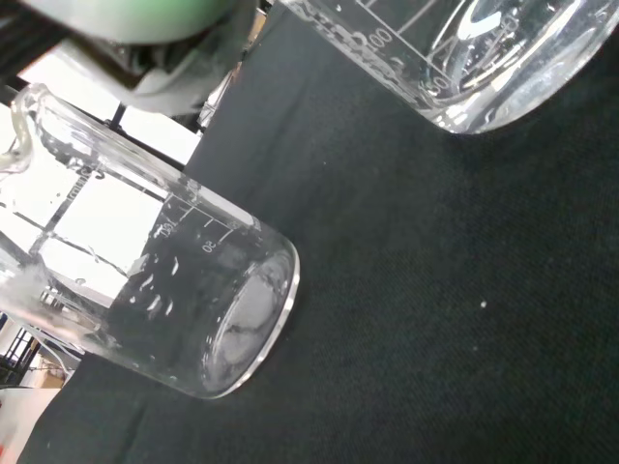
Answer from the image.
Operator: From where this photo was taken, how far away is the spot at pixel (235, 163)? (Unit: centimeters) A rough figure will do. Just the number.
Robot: 37
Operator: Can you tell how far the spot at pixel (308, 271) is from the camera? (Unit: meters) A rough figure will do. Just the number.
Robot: 0.19
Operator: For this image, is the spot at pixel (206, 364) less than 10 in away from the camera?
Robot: yes
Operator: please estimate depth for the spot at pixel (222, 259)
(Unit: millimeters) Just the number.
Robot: 179
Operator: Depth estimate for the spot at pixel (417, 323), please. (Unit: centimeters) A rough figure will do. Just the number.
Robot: 13
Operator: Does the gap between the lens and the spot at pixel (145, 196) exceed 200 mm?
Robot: no
